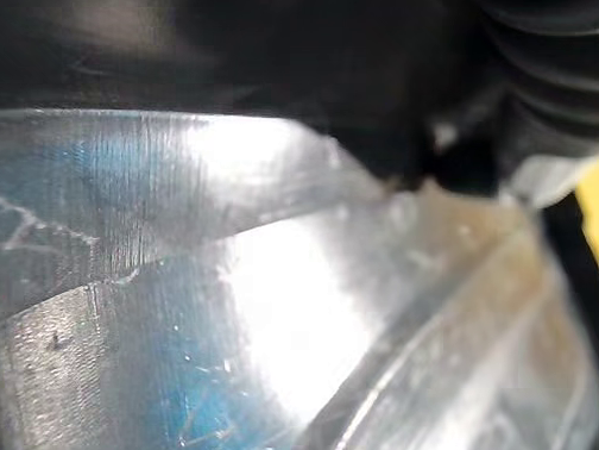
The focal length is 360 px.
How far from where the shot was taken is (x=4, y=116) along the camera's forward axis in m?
0.052

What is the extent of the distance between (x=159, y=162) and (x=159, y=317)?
0.028 meters

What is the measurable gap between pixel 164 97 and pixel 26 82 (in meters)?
0.020

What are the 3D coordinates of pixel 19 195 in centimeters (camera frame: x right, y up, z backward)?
(-4.1, 0.4, -5.2)

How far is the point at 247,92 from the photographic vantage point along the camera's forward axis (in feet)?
0.243

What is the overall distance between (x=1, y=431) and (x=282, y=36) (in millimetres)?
75

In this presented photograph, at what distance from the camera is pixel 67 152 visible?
0.057m

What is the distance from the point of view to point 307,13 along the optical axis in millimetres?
67

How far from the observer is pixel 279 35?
0.068 m

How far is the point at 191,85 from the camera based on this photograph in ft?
0.222

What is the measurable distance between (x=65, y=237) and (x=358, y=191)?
68 millimetres

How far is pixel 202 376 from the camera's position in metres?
0.065

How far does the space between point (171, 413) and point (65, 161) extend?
0.044 metres

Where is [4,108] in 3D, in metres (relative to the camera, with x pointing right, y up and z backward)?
(-0.043, 0.017, -0.052)

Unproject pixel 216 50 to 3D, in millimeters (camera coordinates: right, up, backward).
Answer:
(-15, 31, -65)

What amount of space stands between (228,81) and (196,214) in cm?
2.7

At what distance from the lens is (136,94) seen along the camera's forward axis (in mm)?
63

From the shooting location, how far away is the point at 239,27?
64mm
